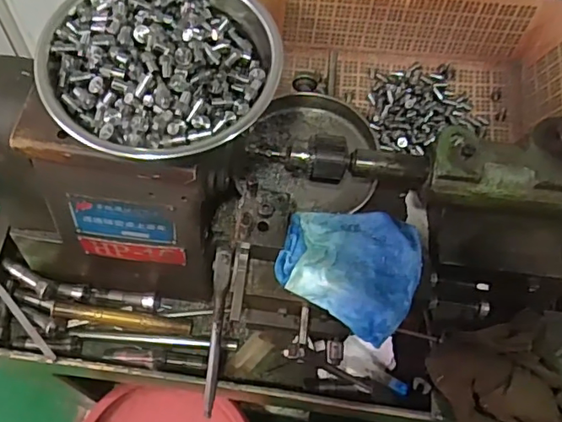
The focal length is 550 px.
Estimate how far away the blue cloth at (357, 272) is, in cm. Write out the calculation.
Opposite edges: (274, 274), (421, 274)
Physical size ≈ 12.0 cm
Size in the image = 421 - 274 = 147 px
Distance = focal length × physical size / size in the image = 550 × 12.0 / 147 = 44.9 cm
